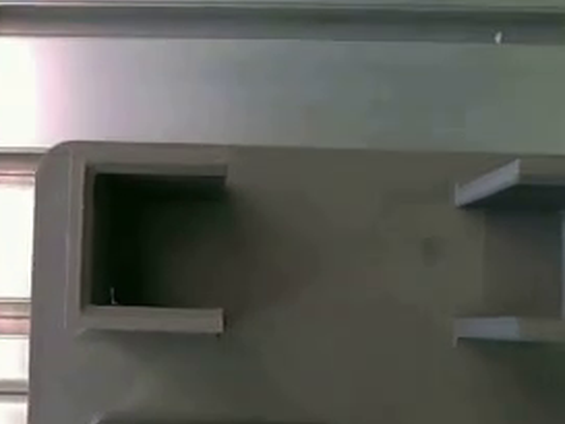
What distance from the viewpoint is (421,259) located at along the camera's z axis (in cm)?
21.5

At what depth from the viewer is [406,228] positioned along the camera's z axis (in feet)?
0.706

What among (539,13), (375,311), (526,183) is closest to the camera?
(526,183)

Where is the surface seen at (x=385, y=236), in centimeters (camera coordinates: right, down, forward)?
(2.6, 0.7, 21.4)

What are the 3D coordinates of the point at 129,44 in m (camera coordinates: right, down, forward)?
(-0.041, -0.045, 0.219)

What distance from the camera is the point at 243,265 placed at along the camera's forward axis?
20.9cm

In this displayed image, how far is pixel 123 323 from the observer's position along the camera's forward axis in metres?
0.166

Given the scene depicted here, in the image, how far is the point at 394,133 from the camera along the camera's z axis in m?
0.224

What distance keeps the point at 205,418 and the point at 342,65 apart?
0.326 ft

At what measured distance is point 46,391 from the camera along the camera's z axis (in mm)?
199

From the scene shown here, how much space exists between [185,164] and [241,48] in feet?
0.194

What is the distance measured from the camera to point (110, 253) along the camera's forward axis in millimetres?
189

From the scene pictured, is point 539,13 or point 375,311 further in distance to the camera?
point 539,13

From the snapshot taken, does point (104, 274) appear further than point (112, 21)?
No

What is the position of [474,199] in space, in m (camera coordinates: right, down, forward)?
(0.045, -0.003, 0.205)

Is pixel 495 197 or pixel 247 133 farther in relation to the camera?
pixel 247 133

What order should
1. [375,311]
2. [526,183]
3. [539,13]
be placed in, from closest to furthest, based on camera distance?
[526,183] < [375,311] < [539,13]

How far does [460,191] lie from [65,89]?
0.105m

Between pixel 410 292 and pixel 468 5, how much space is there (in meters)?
0.079

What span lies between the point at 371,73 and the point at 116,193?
7.7cm

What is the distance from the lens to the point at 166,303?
0.206m

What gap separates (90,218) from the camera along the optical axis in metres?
0.169

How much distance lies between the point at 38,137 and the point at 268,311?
7.6 cm
